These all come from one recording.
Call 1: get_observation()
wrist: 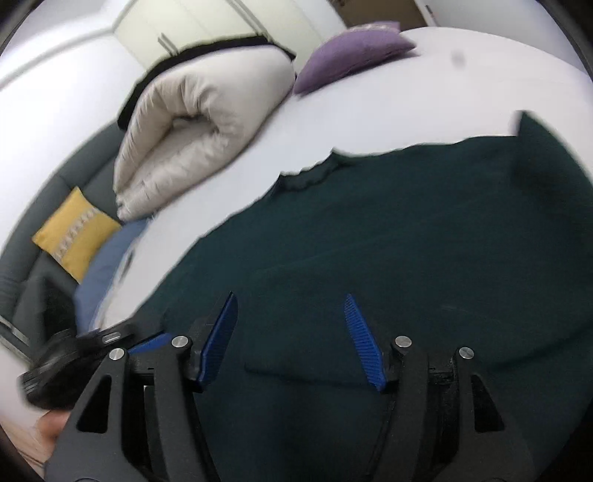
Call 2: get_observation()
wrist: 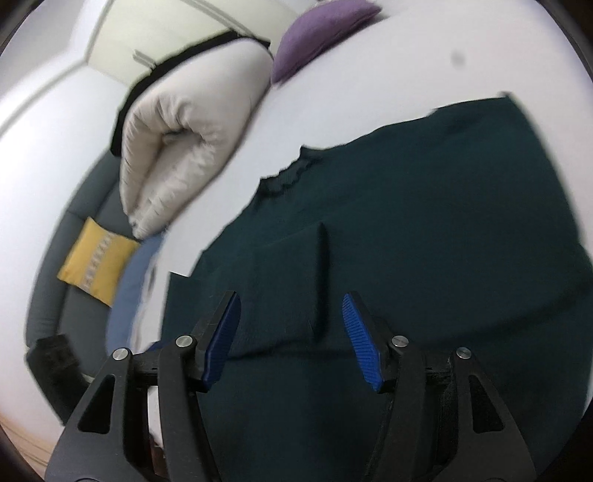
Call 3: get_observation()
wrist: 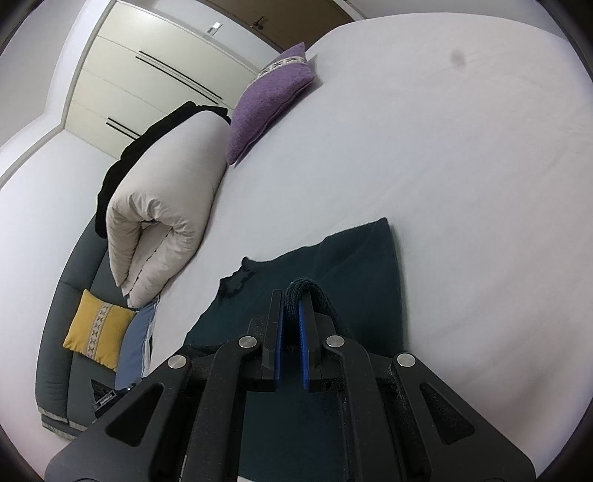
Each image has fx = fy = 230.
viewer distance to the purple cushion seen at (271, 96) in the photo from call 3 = 55.3 cm
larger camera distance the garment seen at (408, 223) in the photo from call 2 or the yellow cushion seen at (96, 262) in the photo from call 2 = the yellow cushion
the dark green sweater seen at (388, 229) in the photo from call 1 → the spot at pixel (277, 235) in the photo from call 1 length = 12.3 cm
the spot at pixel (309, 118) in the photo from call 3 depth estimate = 45.4 cm
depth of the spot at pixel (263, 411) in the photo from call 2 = 15.2 cm
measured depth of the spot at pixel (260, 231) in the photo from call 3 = 40.8 cm
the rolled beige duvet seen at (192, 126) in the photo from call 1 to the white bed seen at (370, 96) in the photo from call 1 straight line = 51.5 cm
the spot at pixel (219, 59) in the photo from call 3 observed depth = 141.8 cm
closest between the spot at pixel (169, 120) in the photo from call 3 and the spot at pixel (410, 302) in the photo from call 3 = the spot at pixel (410, 302) in the photo from call 3
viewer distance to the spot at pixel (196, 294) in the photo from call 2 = 31.4 cm
